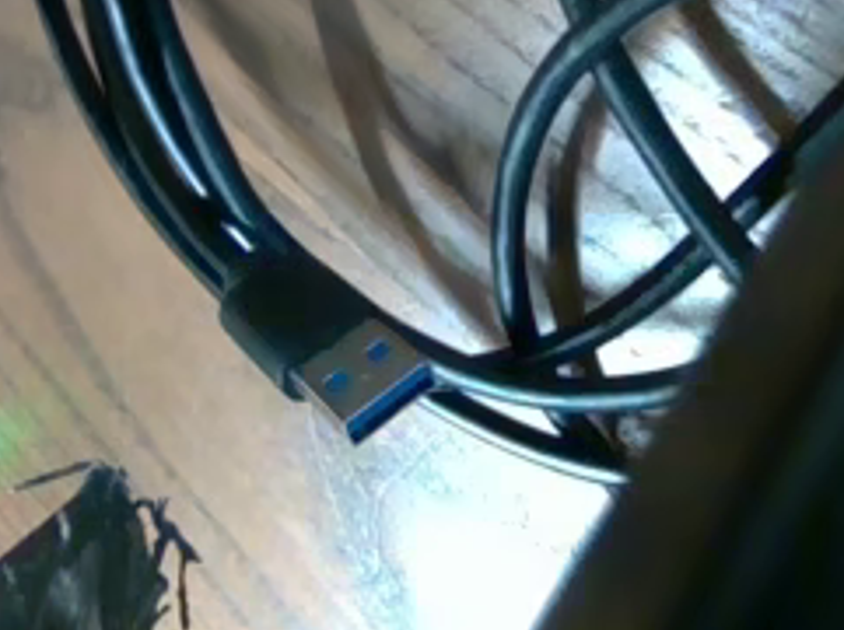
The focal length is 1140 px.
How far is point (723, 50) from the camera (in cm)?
13.2
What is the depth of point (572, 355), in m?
0.148
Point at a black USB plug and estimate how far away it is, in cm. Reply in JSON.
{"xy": [313, 330], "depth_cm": 13.8}
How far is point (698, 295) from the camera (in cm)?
14.1
